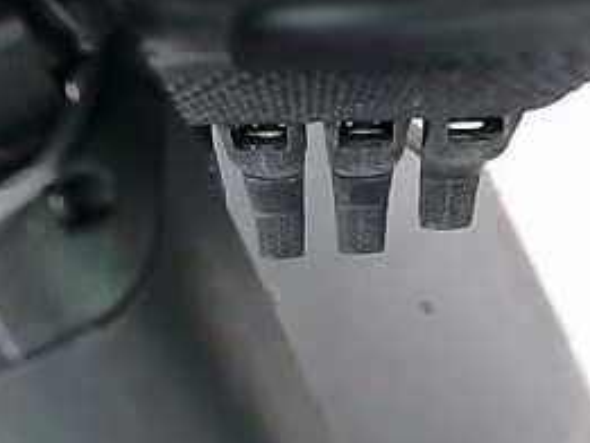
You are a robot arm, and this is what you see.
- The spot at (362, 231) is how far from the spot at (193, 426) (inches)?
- 4.4 inches.
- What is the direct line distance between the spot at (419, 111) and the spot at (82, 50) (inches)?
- 1.6 inches.
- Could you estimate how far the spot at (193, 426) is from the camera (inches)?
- 2.5 inches.
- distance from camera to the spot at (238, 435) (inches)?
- 2.6 inches.
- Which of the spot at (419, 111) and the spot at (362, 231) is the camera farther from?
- The spot at (362, 231).
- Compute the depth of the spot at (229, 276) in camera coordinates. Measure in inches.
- 2.7 inches.
